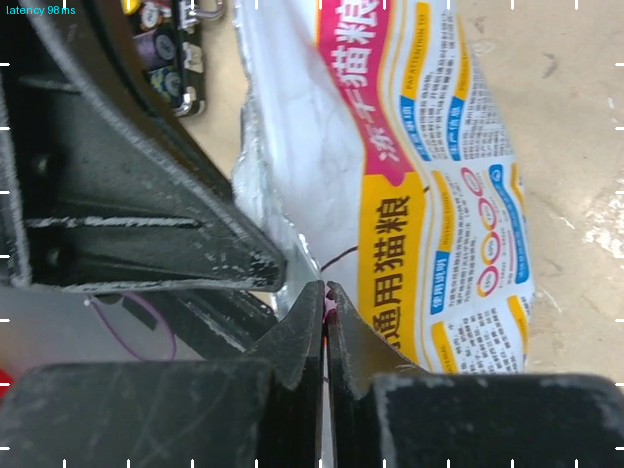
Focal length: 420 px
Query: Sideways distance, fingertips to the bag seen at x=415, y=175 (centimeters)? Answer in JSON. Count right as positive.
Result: {"right_cm": 4.1}
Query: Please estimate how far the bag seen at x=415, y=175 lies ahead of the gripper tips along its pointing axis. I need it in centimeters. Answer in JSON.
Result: {"estimate_cm": 6.8}
